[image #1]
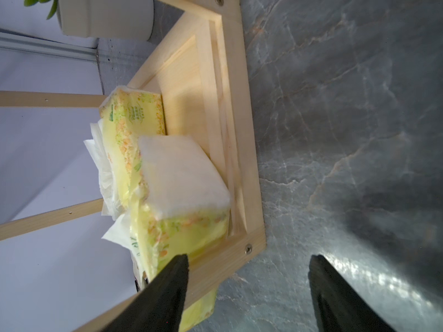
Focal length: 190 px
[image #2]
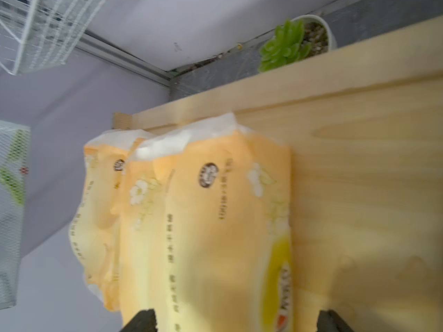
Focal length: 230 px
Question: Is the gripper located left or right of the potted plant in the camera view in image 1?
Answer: Right.

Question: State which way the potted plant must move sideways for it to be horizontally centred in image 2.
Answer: Left.

